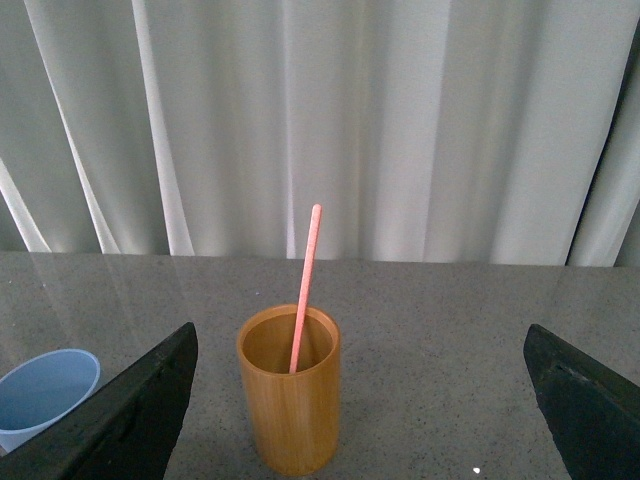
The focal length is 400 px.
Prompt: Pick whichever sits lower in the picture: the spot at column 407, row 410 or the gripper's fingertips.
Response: The spot at column 407, row 410.

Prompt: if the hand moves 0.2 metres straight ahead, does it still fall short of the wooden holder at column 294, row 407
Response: No.

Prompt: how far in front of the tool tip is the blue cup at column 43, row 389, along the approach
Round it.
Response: 0.16 metres.

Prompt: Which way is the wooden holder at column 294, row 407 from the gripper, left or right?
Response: Left.

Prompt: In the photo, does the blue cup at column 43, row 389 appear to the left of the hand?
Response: Yes.

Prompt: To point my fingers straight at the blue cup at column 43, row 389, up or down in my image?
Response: Down.

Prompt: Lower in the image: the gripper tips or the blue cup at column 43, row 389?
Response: The blue cup at column 43, row 389.

